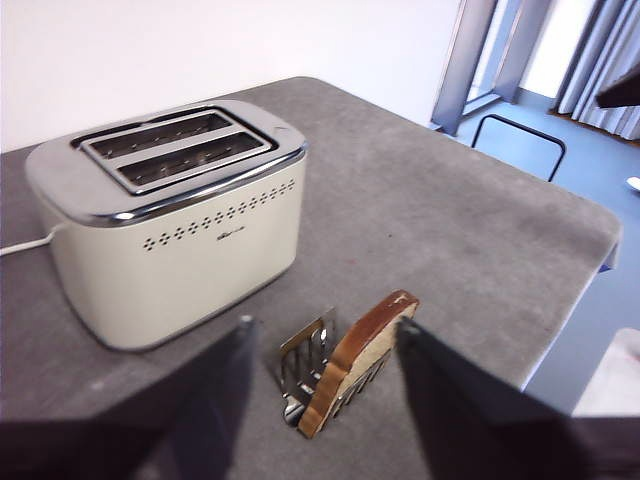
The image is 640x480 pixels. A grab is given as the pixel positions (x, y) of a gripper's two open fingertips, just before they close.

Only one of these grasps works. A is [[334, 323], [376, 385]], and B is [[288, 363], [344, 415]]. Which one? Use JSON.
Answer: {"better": "A", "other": "misses"}

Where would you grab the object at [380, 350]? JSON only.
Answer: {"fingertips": [[353, 319], [391, 362]]}

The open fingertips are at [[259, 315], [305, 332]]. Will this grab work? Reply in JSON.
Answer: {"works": false, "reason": "finger_hits_object"}

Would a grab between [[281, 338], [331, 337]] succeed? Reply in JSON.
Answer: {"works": false, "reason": "blocked"}

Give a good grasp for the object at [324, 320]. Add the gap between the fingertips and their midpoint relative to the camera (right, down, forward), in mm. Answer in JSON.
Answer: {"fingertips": [[296, 331], [317, 343]], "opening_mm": 27, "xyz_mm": [-22, 105, 489]}

